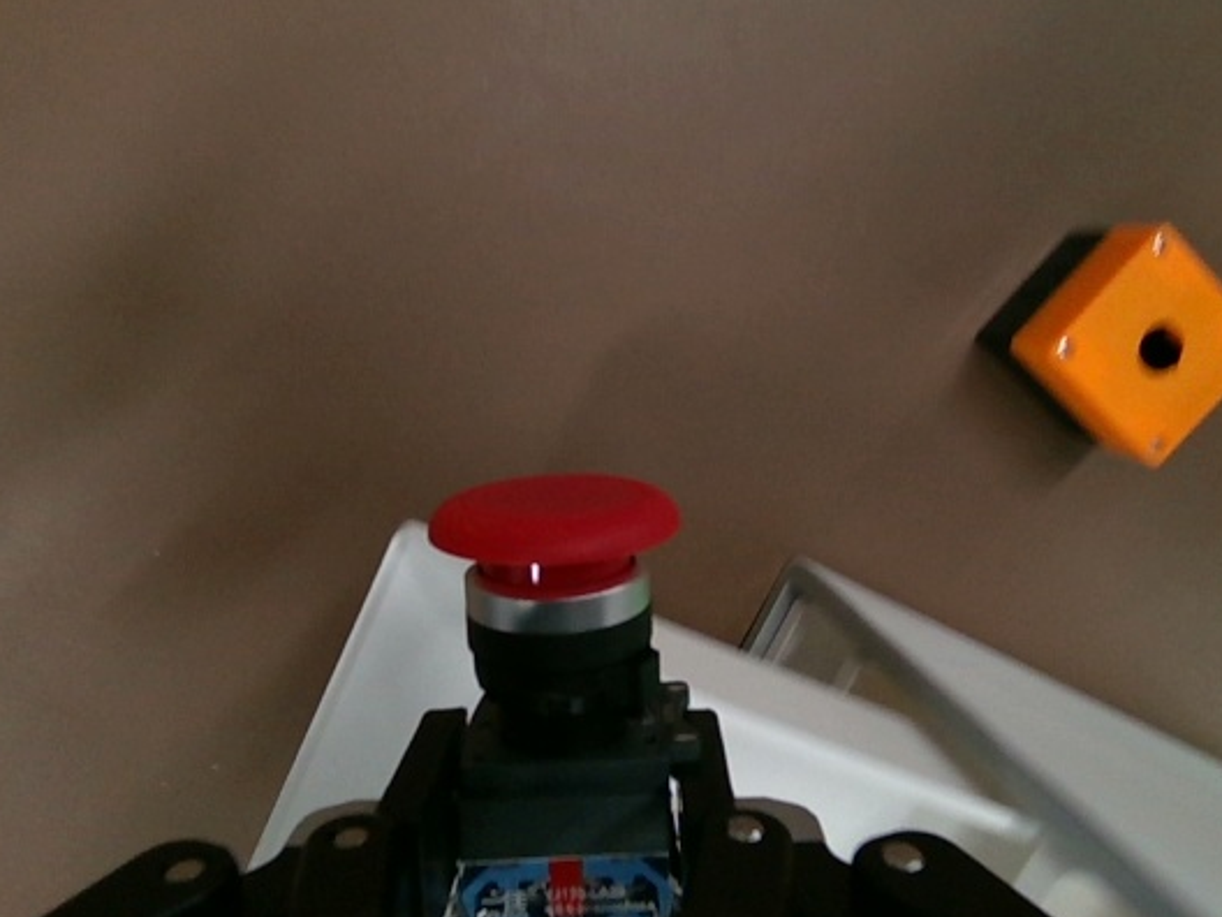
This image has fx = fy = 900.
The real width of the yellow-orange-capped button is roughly 87 millimetres.
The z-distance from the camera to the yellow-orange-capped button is 380 millimetres.
